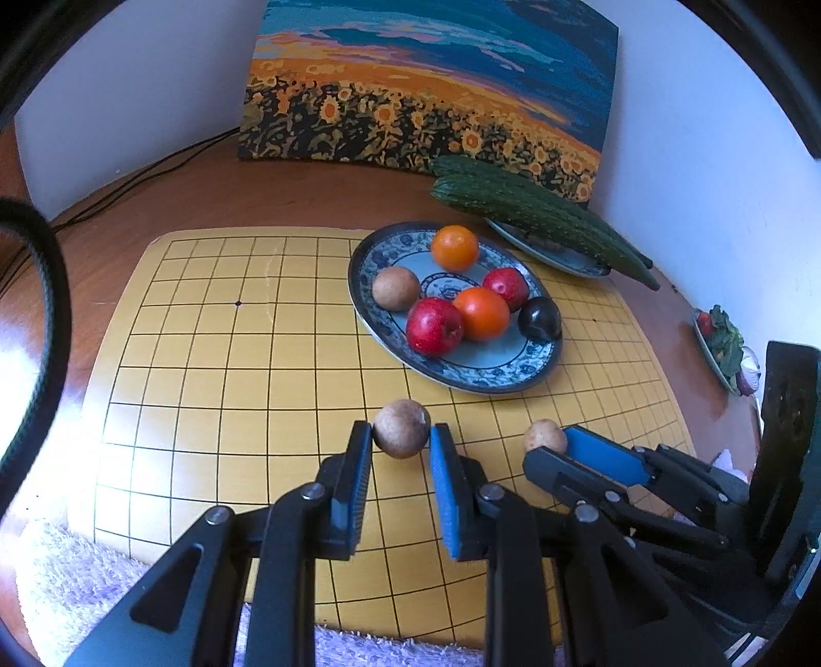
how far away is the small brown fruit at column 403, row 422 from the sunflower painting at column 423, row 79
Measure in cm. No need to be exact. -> 37 centimetres.
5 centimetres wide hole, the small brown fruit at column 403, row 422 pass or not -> Yep.
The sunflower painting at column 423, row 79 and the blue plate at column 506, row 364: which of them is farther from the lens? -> The sunflower painting.
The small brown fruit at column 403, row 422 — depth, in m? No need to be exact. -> 0.12 metres.
